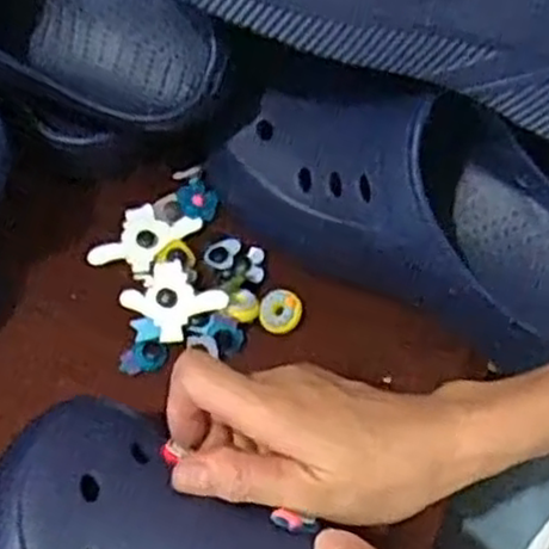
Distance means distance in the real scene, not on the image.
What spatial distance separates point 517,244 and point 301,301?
4.82 inches

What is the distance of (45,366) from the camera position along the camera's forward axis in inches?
18.13

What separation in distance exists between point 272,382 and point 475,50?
0.171 m

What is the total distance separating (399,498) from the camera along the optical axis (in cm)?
34.0

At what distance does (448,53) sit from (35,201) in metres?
0.242

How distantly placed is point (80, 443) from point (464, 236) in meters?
0.238

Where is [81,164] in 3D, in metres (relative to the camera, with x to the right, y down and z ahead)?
(-0.113, -0.064, 0.499)

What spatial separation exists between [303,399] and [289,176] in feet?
0.492

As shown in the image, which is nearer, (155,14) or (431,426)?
(431,426)

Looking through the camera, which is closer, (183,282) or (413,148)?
(413,148)

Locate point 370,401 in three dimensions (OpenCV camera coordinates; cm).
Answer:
(4.1, 5.4, 36.0)

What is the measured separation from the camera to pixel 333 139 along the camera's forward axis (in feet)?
1.460

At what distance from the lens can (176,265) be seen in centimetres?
46.3

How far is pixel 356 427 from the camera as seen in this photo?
13.53 inches

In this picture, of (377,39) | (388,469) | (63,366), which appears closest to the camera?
(388,469)

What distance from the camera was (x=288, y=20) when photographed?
374mm

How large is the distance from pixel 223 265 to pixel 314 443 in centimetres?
16.1

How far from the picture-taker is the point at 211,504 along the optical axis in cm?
34.3

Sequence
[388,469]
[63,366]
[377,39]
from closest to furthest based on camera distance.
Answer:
[388,469] → [377,39] → [63,366]

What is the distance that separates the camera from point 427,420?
1.152 ft

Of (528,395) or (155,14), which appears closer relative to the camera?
(528,395)

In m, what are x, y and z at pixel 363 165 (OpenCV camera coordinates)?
(0.045, -0.055, 0.431)

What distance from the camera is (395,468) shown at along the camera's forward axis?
1.115 feet
